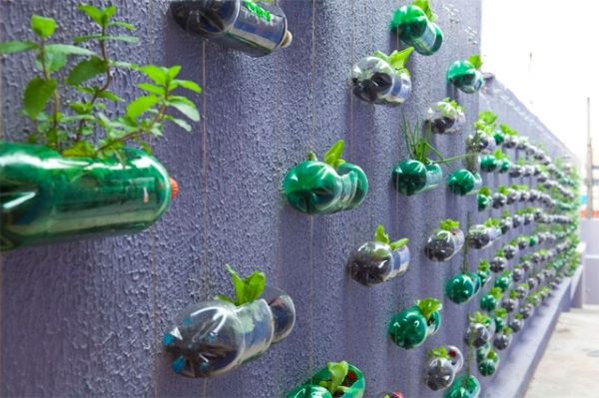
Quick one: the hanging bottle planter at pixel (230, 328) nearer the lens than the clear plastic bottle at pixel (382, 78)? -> yes
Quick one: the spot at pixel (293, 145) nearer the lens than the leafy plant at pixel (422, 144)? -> yes
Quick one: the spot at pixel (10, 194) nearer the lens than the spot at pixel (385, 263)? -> yes
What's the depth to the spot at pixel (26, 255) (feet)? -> 5.7
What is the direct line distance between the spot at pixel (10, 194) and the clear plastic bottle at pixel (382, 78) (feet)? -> 4.7
